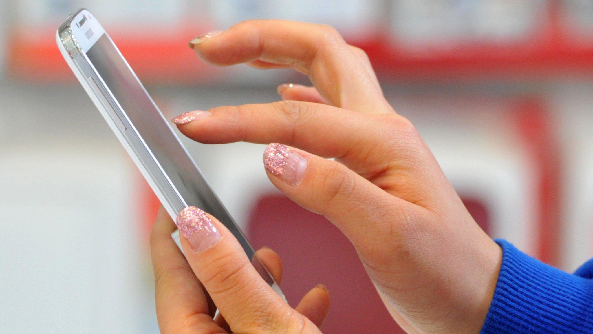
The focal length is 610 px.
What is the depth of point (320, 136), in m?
0.22
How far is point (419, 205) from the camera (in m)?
0.21
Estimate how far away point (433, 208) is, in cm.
21.5
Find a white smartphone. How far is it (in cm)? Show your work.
Position in the image: (141, 125)
Edge pixels: (65, 21), (281, 294)
Size in the image = sqrt((281 - 65)**2 + (294 - 21)**2) = 348 px
Actual size ~ 12.0 cm
Depth = focal length * actual size / size in the image = 610 * 12.0 / 348 = 21.0 cm
